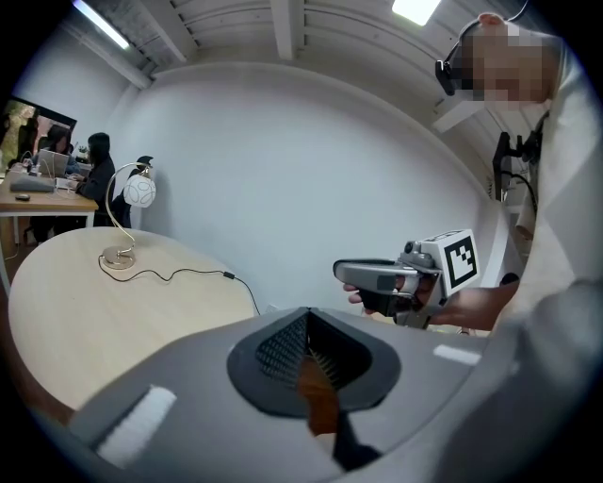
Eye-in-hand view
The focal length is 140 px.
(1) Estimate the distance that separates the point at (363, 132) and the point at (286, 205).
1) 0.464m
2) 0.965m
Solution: 2
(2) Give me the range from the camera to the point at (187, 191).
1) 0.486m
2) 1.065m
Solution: 2
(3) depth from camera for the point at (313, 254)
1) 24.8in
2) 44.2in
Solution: 2
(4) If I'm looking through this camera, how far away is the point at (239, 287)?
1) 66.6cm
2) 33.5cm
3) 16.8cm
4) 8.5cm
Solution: 1
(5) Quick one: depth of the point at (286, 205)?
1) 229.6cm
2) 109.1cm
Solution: 2
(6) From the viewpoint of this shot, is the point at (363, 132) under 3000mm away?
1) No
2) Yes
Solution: 2
